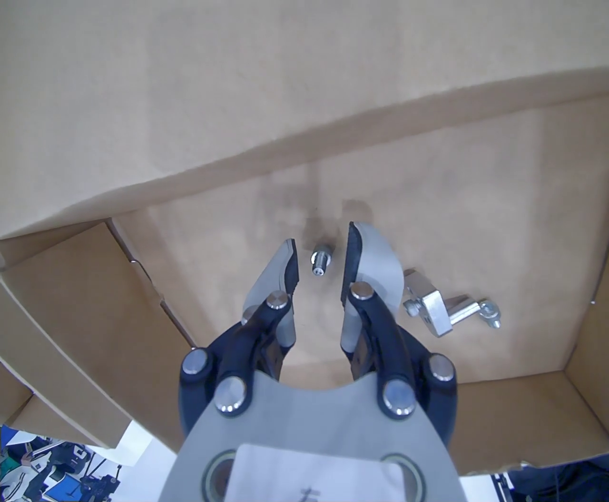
which is nearer, the small threaded bolt at (320, 263) or the spot at pixel (199, 345)
small threaded bolt at (320, 263)
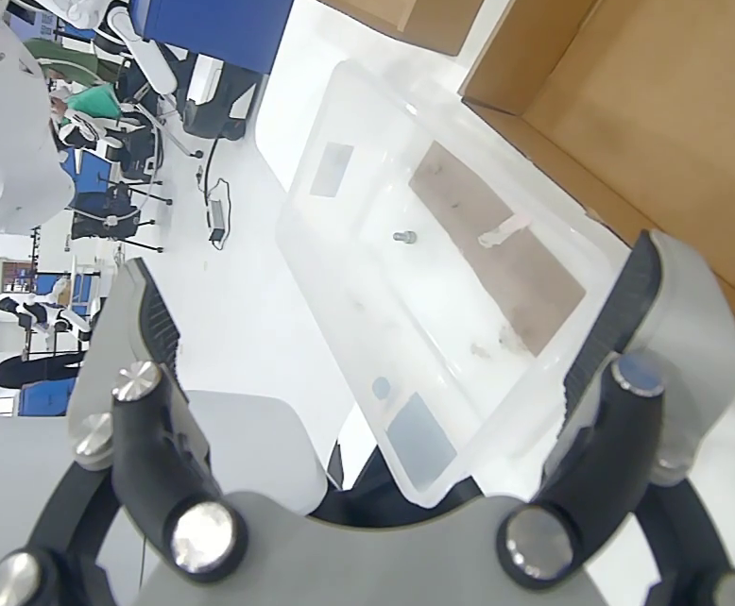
which is nearer, the small bolt at (404, 238) or the spot at pixel (652, 303)
spot at pixel (652, 303)
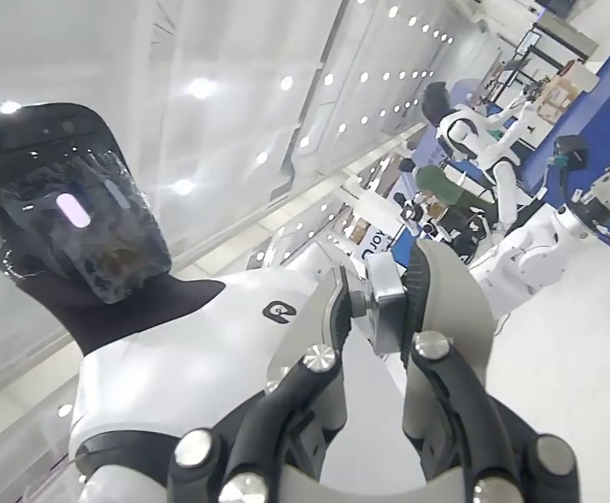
which is nearer, the small silver metal cylinder at (389, 308) or the spot at pixel (275, 157)
small silver metal cylinder at (389, 308)
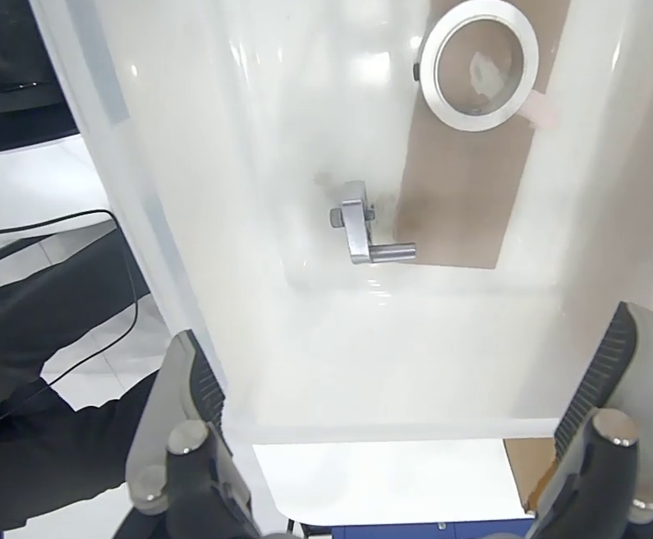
which is nearer, the spot at pixel (634, 292) or the spot at pixel (308, 499)
spot at pixel (634, 292)
